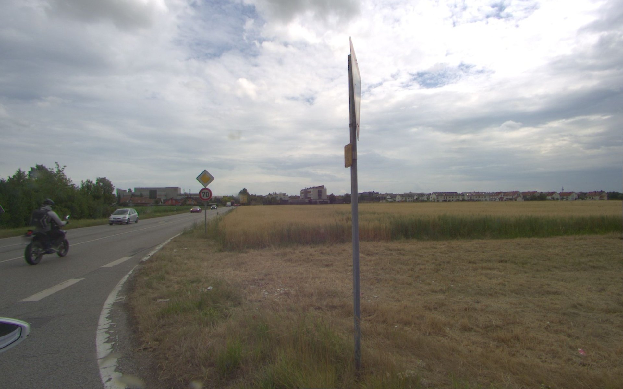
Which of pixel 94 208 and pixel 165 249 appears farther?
pixel 94 208

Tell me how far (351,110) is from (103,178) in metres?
63.3

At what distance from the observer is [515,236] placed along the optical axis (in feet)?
47.3

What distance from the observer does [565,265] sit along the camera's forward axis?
821 centimetres

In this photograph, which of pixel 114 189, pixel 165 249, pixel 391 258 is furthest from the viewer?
pixel 114 189

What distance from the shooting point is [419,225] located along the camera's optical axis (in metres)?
13.8

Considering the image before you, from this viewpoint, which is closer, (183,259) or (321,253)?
(183,259)

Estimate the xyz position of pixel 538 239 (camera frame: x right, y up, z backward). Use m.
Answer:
(9.30, -1.55, -13.07)

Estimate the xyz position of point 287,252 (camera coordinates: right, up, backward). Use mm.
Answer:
(-727, -1500, -9651)

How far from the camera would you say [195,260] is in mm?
8810

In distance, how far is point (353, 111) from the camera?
2894 mm

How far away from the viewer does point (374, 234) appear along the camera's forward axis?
13009 mm

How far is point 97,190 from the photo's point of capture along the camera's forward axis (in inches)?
1995

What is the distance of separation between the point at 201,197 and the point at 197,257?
6.30 metres

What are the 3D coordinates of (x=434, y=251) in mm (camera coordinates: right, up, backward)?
(3945, -1589, -10252)

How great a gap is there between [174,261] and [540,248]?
11553 millimetres

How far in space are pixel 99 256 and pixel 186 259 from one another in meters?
3.00

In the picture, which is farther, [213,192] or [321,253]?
[213,192]

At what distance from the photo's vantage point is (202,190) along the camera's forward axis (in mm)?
14893

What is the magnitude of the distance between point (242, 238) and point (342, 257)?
13.9 feet

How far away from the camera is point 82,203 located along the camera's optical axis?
42.8m

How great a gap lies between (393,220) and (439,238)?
2.02 meters

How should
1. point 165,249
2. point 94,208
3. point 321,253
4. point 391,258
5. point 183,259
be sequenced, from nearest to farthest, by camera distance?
point 183,259
point 391,258
point 321,253
point 165,249
point 94,208
